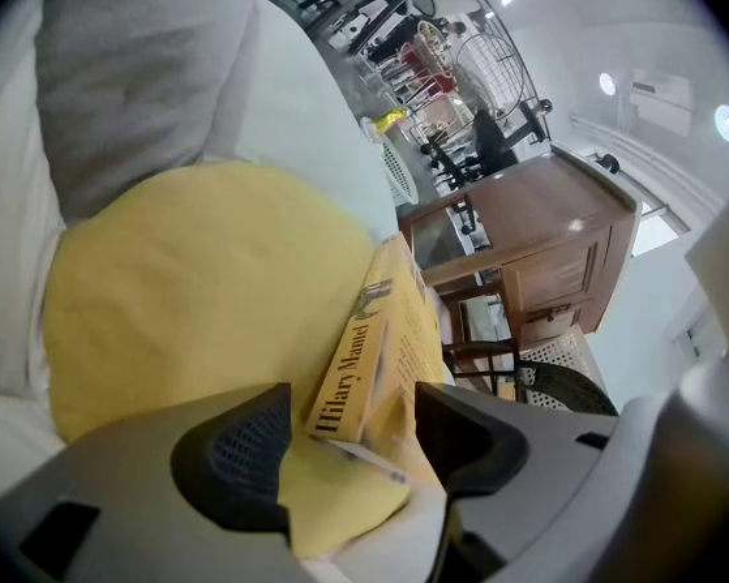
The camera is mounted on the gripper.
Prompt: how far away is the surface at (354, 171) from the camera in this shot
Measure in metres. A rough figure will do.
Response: Roughly 0.25 m

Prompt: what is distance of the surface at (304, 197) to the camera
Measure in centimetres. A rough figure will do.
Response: Roughly 18 cm

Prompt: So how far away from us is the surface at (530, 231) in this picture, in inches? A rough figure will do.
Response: Roughly 14 in

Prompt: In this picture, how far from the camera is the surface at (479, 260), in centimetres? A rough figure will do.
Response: Roughly 42 cm

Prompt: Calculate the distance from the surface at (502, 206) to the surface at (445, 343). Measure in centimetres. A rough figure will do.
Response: Roughly 58 cm

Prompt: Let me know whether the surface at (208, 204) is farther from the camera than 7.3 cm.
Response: Yes

